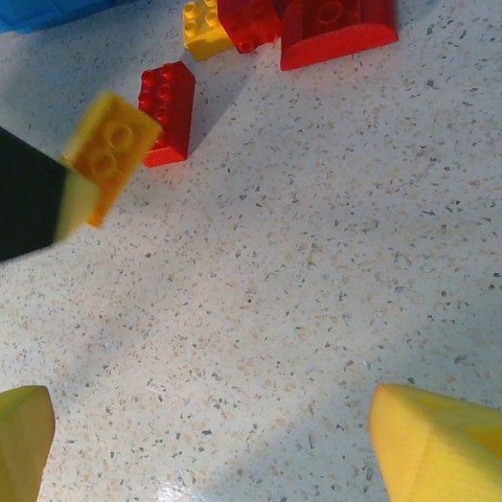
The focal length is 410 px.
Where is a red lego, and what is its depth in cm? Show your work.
Pixel: (166, 110)
Opposite edges: (166, 63), (166, 163)
Size in the image = 163 − 63 = 100 px
Actual size ≈ 6.6 cm
Distance = focal length × actual size ÷ size in the image = 410 × 6.6 ÷ 100 = 27.1 cm
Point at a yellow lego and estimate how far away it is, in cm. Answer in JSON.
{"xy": [109, 146], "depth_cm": 19.9}
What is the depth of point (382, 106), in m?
0.21
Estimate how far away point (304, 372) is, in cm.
19.7
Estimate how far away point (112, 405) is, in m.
0.25
